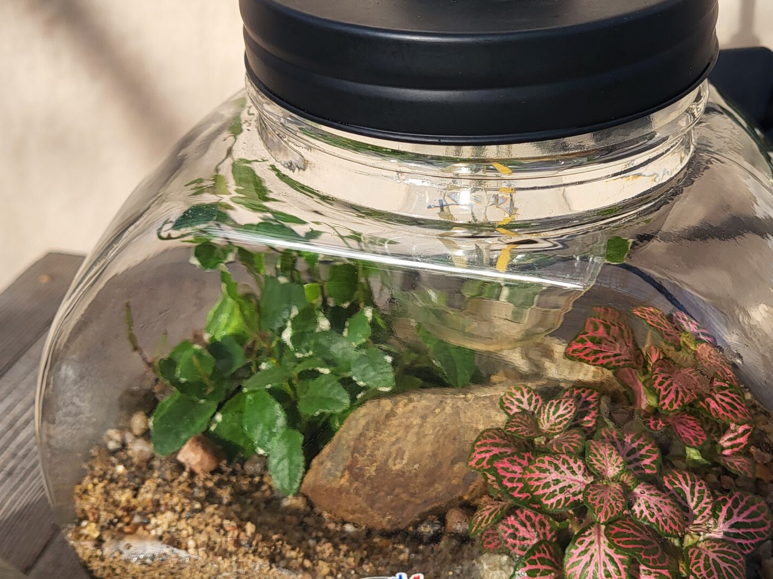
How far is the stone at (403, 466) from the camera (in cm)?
32.6
